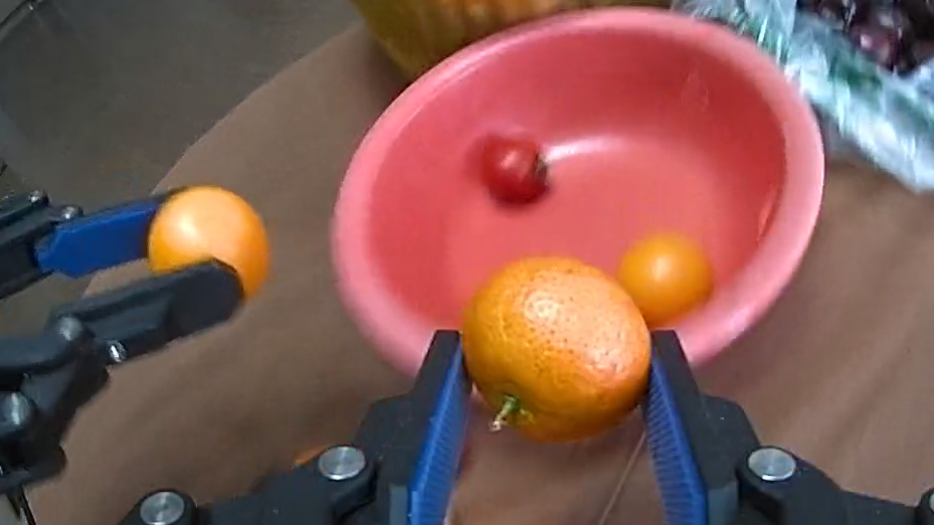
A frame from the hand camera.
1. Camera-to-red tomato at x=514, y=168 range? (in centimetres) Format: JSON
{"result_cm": 28.7}
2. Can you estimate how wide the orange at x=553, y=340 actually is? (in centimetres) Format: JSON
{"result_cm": 3.3}
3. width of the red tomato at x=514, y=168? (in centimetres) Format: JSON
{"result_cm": 3.1}
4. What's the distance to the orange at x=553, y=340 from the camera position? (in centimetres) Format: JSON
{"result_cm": 10.3}
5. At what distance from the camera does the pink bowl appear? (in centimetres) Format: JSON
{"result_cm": 29.7}
